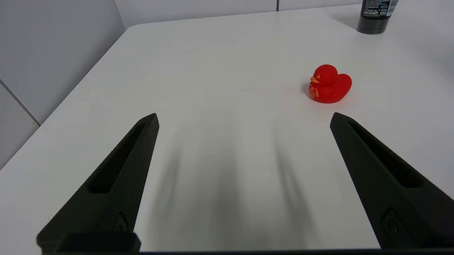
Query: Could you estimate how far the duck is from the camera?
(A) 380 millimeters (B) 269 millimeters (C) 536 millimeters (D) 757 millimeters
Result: B
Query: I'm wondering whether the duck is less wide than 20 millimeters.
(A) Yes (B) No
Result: B
